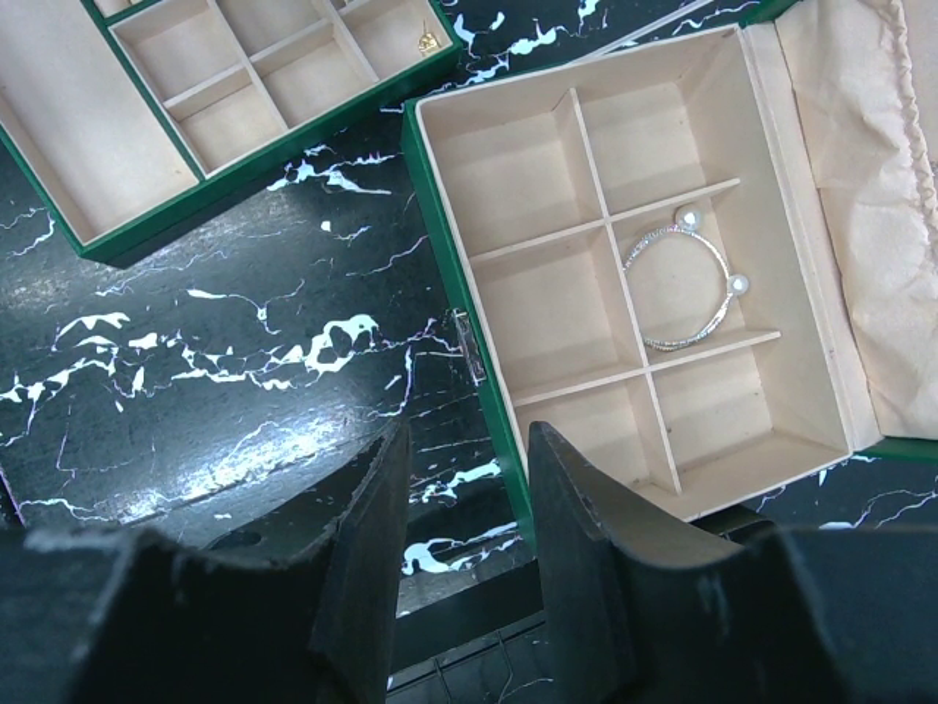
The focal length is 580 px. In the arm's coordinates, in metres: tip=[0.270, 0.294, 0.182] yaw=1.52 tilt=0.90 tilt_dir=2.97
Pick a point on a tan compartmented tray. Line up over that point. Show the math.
Tan compartmented tray: pixel (562, 162)
Going straight down, the gripper lands at: (423, 399)
Gap right in the picture ≈ 0.077 m
Gap up in the picture ≈ 0.132 m
Picture right, in the arm's axes = (cos(yaw), sin(yaw)) = (cos(1.52), sin(1.52)) = (0.051, 0.999)
Picture up, in the arm's axes = (-sin(yaw), cos(yaw)) = (-0.999, 0.051)
Move = gap right · picture right + gap up · picture up = 0.077 · (0.051, 0.999) + 0.132 · (-0.999, 0.051) = (-0.128, 0.084) m
Goal = tip + move = (0.270, 0.294) + (-0.128, 0.084) = (0.142, 0.378) m
Distance to move = √((-0.128)² + 0.084²) = 0.153 m
Already lined up (within 0.02 m)? 0.153 ≥ 0.02, so no
